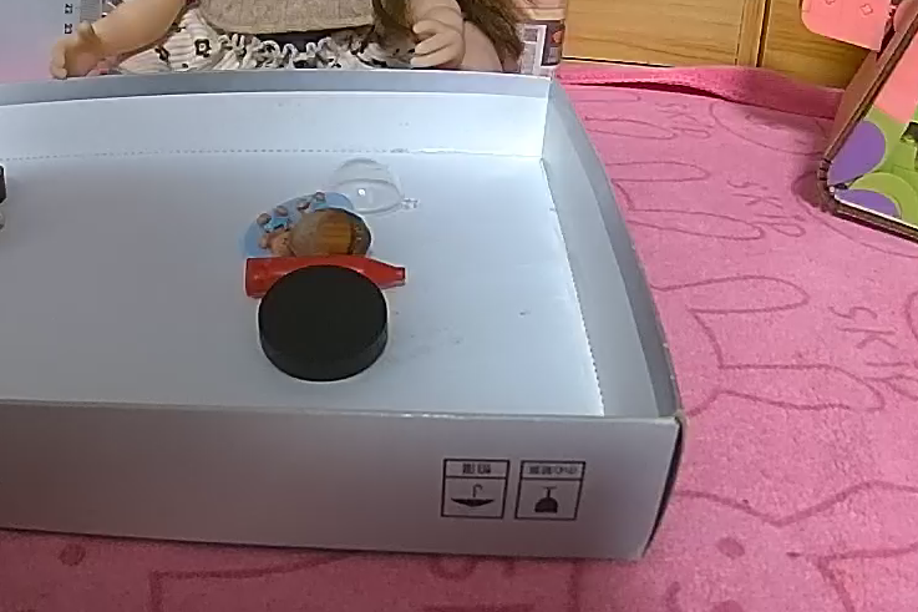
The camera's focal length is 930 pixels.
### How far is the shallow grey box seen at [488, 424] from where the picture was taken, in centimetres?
Close to 16.4 cm.

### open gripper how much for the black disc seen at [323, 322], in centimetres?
3.3 cm or so.

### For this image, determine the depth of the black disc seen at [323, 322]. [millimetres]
Close to 236 mm.

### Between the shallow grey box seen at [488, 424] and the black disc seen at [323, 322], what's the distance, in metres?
Estimated: 0.085 m.

